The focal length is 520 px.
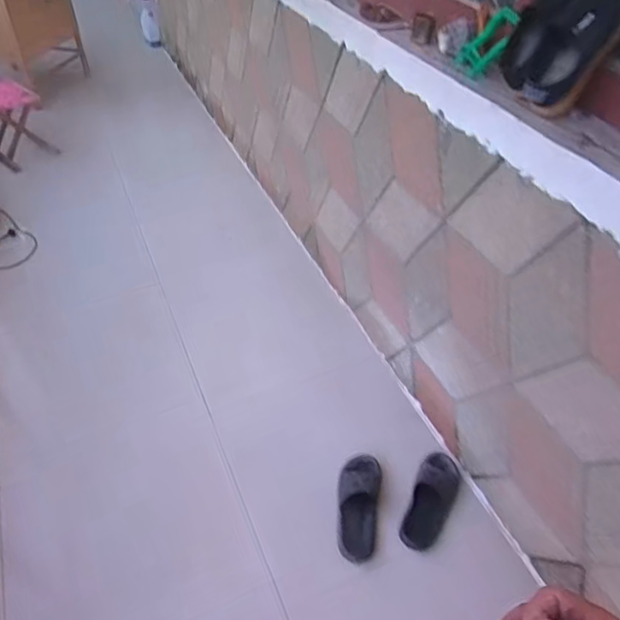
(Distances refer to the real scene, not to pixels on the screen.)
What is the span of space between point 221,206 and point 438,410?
133.0cm

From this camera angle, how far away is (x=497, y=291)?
3.820ft

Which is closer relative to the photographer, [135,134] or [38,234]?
[38,234]

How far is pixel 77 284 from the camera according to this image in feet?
6.656

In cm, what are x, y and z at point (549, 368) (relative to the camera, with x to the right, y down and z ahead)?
(48.8, 11.8, 106.2)

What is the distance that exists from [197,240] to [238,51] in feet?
2.945

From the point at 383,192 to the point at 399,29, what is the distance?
41.5 cm

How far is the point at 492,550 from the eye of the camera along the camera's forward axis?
1295 millimetres

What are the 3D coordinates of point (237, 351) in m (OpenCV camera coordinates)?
(-0.249, 0.140, 1.782)

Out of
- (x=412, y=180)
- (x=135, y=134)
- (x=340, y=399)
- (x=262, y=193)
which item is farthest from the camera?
(x=135, y=134)

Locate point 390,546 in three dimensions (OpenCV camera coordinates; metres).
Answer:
(0.199, 0.585, 1.298)

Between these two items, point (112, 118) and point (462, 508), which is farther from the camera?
point (112, 118)

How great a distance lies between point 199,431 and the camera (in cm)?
183.0

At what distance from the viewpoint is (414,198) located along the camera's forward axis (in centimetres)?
135.4

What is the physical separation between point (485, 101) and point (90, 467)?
67.36 inches

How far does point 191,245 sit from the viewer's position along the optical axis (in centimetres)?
214.9

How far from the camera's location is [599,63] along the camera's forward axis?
0.940 meters

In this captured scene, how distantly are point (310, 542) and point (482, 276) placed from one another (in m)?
0.777

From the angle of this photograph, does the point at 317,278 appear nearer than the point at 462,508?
No

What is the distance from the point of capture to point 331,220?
1.807 m

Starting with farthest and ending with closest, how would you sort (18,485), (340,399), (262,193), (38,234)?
(262,193) > (38,234) > (18,485) > (340,399)

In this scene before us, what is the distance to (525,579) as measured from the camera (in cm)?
125.4

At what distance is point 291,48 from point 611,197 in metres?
1.267
